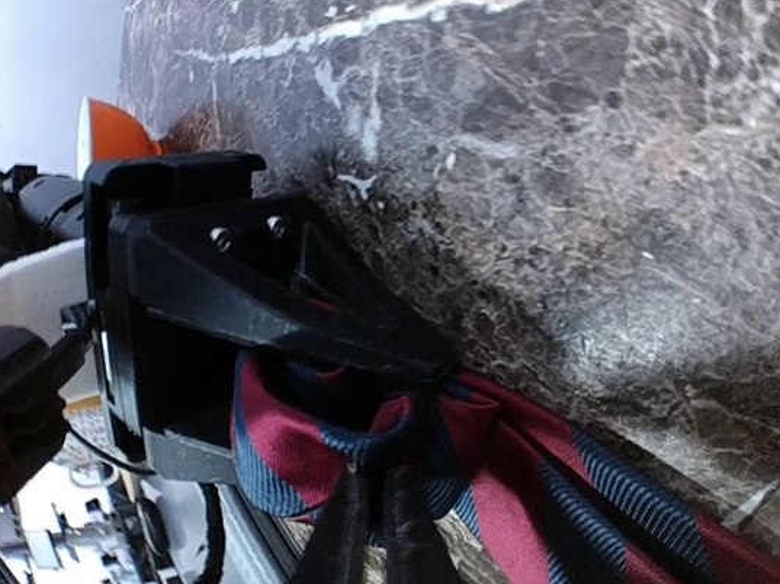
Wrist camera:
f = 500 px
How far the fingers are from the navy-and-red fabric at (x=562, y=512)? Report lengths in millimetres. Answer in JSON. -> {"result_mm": 38}
